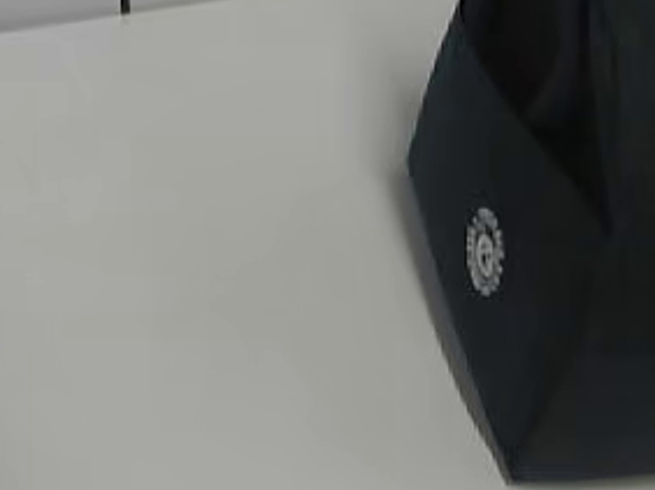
What's the range from the camera to the point at (389,133)? Tell me briefly.
Roughly 61.0 cm.
Range to the point at (138,247)? Tell me briefly.
53.7 cm from the camera.
Which of the point at (442,416) and the point at (563,49) is at the front, depth-wise? Answer in a sentence.
It looks like the point at (563,49) is nearer.
Is it more than 30 cm from the camera to the point at (145,442)? Yes or no?
yes
The point at (389,133) from the point at (145,442), distance? Tell me briefly.
Approximately 23.6 cm.
